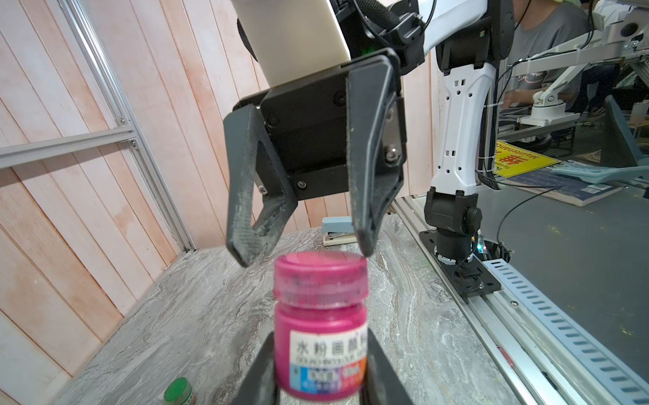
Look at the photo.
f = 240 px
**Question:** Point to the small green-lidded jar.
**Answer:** (179, 391)

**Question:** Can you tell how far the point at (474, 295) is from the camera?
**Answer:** 401 mm

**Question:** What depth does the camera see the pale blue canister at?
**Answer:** not in this picture

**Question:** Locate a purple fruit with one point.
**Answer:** can't see any purple fruit

